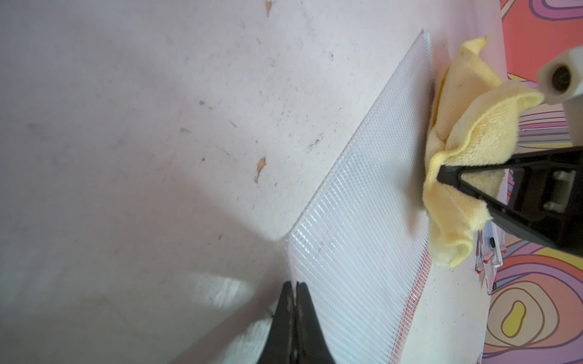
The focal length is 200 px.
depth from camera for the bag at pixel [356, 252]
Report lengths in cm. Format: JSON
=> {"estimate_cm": 12.8}
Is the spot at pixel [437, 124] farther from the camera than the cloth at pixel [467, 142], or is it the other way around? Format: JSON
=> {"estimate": "spot at pixel [437, 124]"}
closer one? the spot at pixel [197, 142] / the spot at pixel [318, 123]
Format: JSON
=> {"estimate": "spot at pixel [197, 142]"}
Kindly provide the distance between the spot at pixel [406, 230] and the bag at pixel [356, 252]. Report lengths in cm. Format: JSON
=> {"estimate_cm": 7.6}
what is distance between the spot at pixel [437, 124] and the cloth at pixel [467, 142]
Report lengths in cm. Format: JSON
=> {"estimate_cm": 3.2}
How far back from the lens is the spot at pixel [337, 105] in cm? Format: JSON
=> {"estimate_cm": 11.2}
